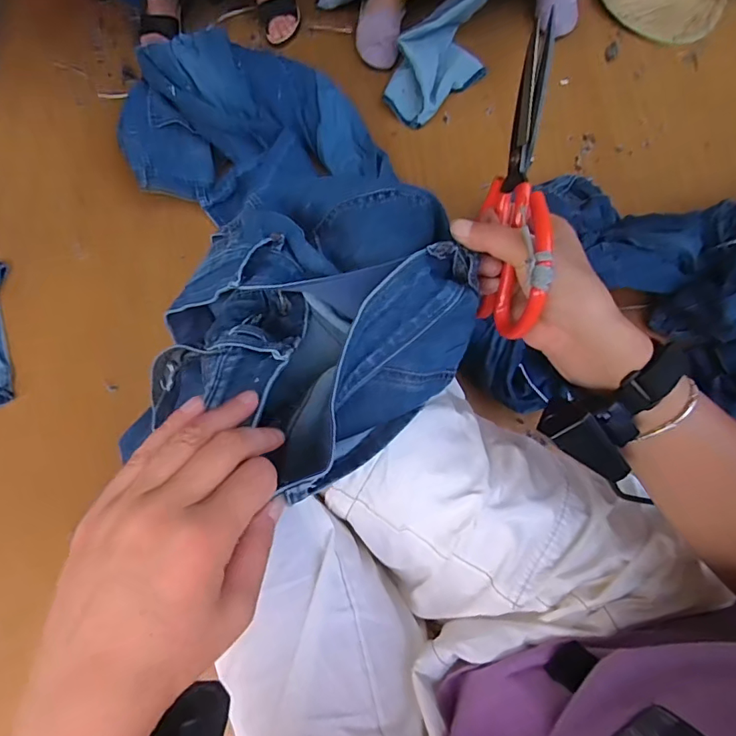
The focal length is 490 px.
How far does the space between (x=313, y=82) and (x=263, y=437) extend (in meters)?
0.998

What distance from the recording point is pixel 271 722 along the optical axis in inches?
14.08

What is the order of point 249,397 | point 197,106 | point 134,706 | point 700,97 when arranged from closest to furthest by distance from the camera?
point 134,706, point 249,397, point 197,106, point 700,97

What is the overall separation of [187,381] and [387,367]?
0.461 feet

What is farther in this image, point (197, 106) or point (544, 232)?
point (197, 106)

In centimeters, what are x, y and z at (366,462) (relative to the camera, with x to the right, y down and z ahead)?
(-0.1, 7.4, 38.7)

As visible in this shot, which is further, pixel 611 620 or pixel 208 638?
pixel 611 620

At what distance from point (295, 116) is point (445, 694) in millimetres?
1048

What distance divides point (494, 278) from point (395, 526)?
0.206 meters

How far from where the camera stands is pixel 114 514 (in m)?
0.230

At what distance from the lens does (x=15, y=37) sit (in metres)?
1.239

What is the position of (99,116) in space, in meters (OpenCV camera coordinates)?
(-0.614, -0.575, 1.139)

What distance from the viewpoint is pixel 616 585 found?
0.377m

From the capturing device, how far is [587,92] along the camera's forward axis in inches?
47.85

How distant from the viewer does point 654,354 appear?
321mm

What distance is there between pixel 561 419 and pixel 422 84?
102.9 cm

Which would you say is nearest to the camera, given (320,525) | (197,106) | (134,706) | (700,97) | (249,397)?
(134,706)

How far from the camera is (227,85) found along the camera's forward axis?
100.7 centimetres

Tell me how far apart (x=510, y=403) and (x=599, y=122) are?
0.808 metres

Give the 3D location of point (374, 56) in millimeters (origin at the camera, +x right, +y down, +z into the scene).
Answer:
(16, -732, 1156)

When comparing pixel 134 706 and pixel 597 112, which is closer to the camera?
pixel 134 706

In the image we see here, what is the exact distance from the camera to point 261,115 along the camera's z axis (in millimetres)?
1021

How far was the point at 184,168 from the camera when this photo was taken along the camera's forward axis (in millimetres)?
1037
